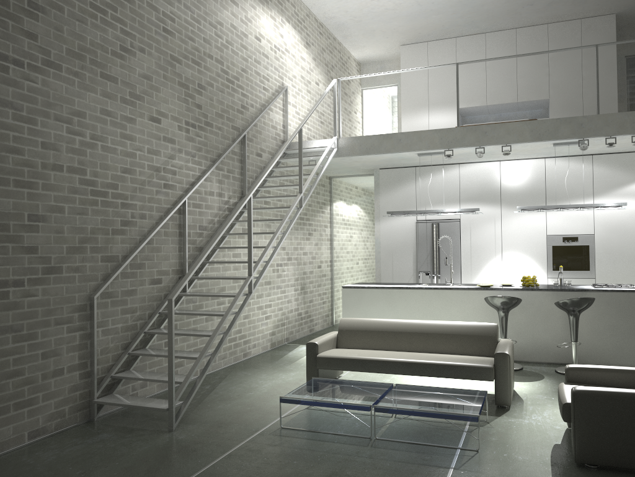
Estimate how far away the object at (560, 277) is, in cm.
770.9
